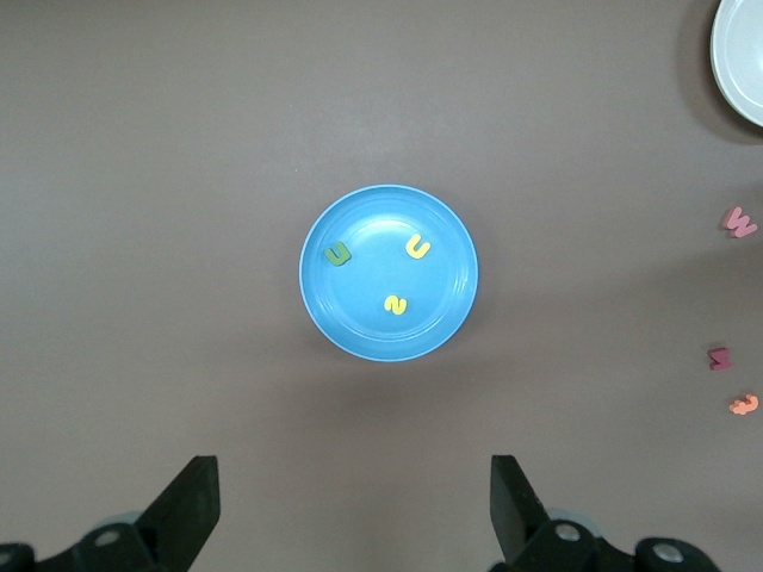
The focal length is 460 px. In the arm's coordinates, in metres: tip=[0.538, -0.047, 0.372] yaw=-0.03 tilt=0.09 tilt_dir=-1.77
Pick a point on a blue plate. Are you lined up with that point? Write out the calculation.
Blue plate: at (388, 262)
Going straight down, the gripper lands at: (381, 287)
Gap right in the image ≈ 0.008 m
Gap up in the image ≈ 0.028 m
Image right, in the arm's axes = (cos(yaw), sin(yaw)) = (cos(-0.03), sin(-0.03)) = (1.000, -0.030)
Image up, in the arm's axes = (-sin(yaw), cos(yaw)) = (0.030, 1.000)
Move = gap right × image right + gap up × image up = 0.008 × (1.000, -0.030) + 0.028 × (0.030, 1.000) = (0.009, 0.028) m
New position = tip + move = (0.538, -0.047) + (0.009, 0.028) = (0.547, -0.019) m
Length of the move = √(0.009² + 0.028²) = 0.029 m
Lined up (within 0.02 m)? 0.029 ≥ 0.02, so no
